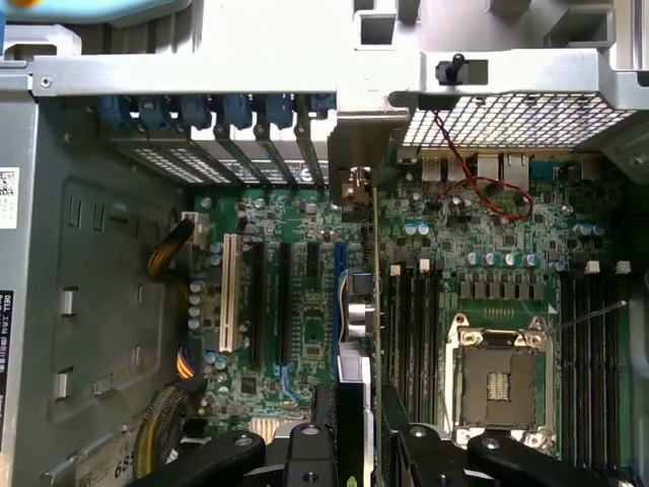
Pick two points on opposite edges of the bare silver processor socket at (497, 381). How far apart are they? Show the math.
True span ~ 7.8 cm
Opposite edges: (444, 379), (554, 384)
Span in pixels = sqrt((554 - 444)**2 + (384 - 379)**2) = 110 px
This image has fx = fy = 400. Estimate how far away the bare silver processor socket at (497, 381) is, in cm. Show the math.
Distance from the camera = focal length * true span / span in pixels = 400 * 7.8 / 110 = 28.4 cm
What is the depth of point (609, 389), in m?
0.277
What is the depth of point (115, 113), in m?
0.189
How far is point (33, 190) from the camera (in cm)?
16.5
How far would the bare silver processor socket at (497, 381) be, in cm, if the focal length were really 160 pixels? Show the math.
Distance from the camera = focal length * true span / span in pixels = 160 * 7.8 / 110 = 11.3 cm
